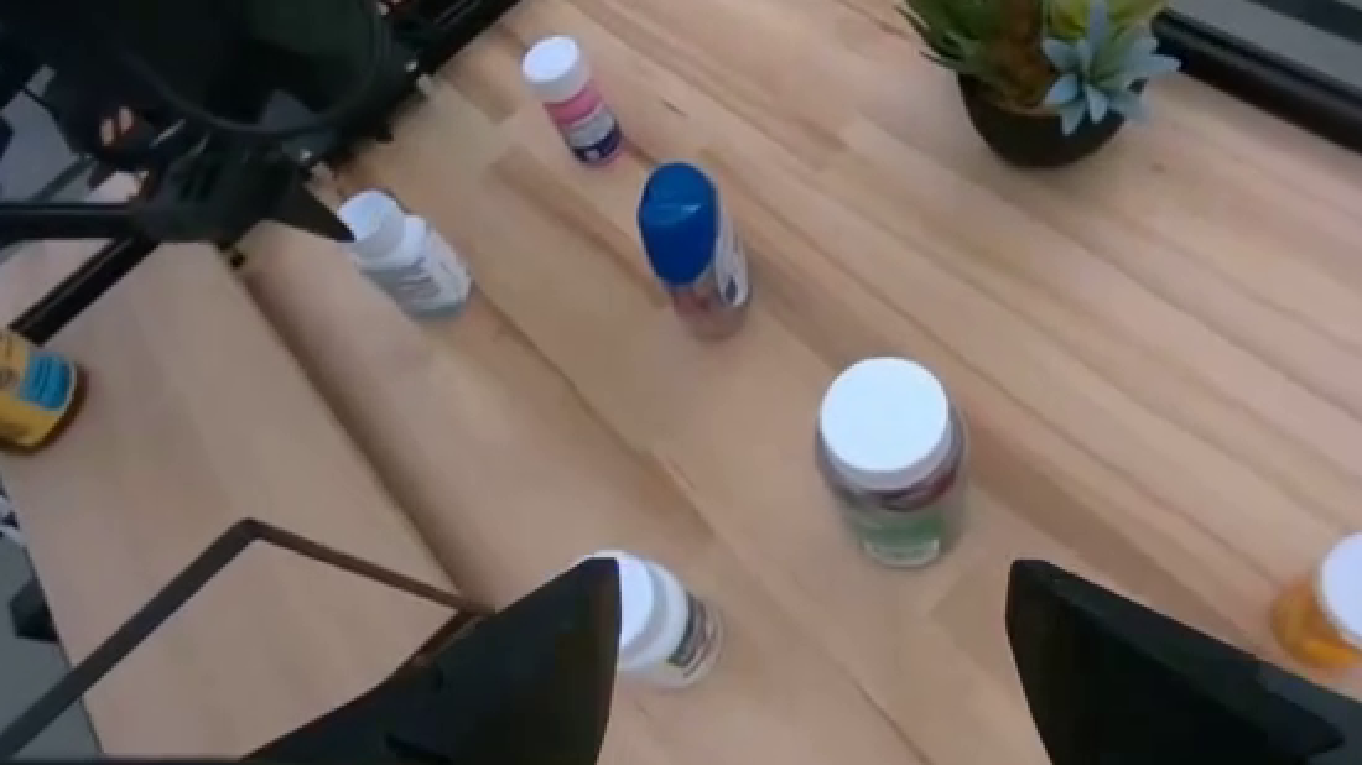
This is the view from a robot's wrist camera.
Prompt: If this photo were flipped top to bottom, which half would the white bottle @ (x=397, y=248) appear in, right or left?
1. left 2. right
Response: 1

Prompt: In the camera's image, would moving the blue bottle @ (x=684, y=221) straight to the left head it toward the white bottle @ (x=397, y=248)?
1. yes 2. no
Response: 1

